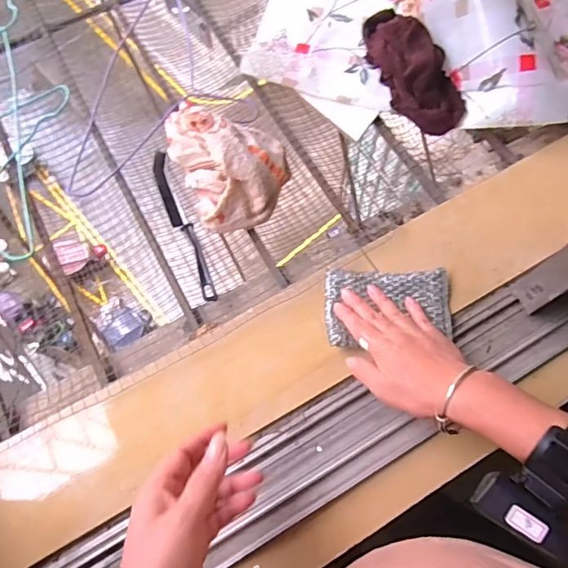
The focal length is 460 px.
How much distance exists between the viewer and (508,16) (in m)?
0.54

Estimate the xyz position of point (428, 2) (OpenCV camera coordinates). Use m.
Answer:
(0.184, -0.359, 0.594)

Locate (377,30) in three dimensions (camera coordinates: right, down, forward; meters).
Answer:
(0.123, -0.334, 0.612)

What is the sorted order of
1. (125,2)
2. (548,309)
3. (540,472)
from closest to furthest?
(540,472), (548,309), (125,2)

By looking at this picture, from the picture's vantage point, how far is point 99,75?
0.65 meters

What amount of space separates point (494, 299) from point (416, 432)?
0.17 metres

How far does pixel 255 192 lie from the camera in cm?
53.2

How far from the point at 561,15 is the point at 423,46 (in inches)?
9.29

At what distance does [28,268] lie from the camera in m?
0.54

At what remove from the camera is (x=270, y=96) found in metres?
0.63

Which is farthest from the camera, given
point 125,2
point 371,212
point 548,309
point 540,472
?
point 125,2

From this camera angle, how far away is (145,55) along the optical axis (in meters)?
0.65

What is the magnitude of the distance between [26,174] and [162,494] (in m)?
0.46

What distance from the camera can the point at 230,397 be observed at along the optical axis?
0.47 meters

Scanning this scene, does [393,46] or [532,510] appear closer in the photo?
[532,510]

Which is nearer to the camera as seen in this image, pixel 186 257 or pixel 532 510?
pixel 532 510

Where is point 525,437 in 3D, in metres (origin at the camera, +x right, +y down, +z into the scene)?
(0.175, 0.110, 0.335)

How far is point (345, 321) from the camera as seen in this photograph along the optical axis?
1.570 ft

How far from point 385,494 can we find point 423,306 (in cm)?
18.9

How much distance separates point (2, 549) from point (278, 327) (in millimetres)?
321

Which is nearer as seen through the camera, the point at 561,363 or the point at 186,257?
the point at 561,363

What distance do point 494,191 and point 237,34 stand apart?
423 mm

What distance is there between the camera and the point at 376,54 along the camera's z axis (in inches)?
23.80
